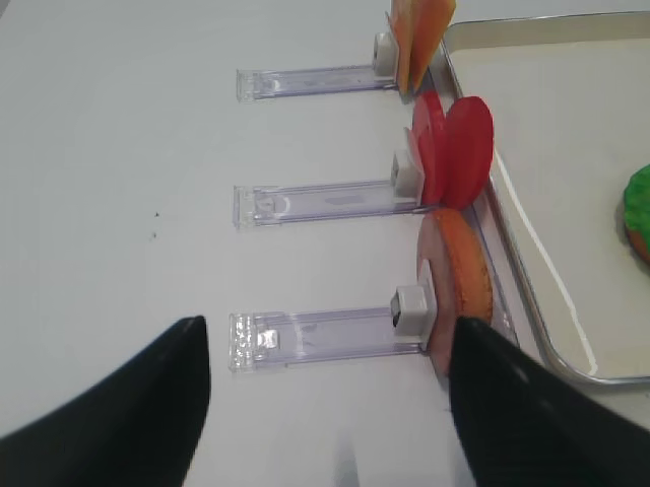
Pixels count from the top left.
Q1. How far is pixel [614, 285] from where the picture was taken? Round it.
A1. around 35 centimeters

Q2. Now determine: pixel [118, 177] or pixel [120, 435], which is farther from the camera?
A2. pixel [118, 177]

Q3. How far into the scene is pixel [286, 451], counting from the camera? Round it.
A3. around 29 centimeters

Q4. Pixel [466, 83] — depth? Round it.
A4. around 48 centimeters

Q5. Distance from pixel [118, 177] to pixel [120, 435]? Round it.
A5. around 38 centimeters

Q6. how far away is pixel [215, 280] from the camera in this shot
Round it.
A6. around 36 centimeters

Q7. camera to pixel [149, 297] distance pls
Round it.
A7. around 35 centimeters

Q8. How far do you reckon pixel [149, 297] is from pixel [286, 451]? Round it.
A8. around 14 centimeters

